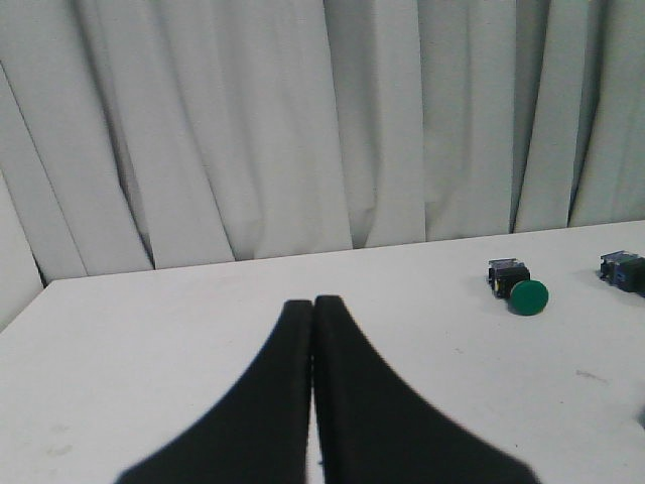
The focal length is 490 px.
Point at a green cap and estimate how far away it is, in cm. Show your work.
Position in the image: (529, 294)
Edge pixels: (510, 297), (547, 297)
Size in the image = 547 - 510 = 37 px
True size ≈ 3.6 cm
Depth = focal length × true size / size in the image = 490 × 3.6 / 37 = 47.7 cm
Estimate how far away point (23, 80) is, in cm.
58.3
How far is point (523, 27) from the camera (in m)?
0.589
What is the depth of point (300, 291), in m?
0.600
